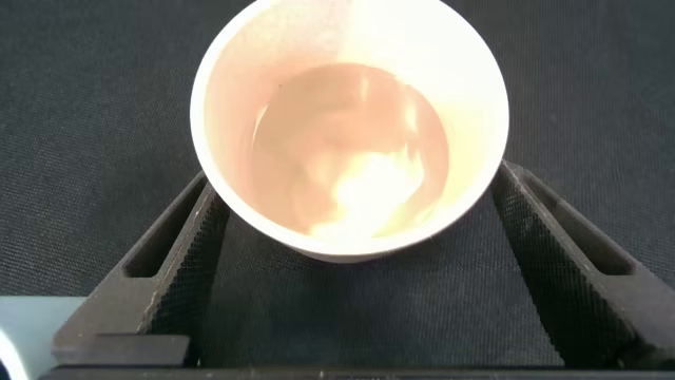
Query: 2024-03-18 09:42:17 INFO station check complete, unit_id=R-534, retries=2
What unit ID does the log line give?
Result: R-534
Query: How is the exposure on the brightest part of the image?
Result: Overexposed, washed out to white
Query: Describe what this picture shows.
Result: A pale cup sits between the two dark fingers of a gripper, above a dark, fabric-like surface.
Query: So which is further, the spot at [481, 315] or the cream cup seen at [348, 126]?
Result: The spot at [481, 315]
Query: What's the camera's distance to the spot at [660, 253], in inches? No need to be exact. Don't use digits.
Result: Six inches
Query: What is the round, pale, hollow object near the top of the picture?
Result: A cup
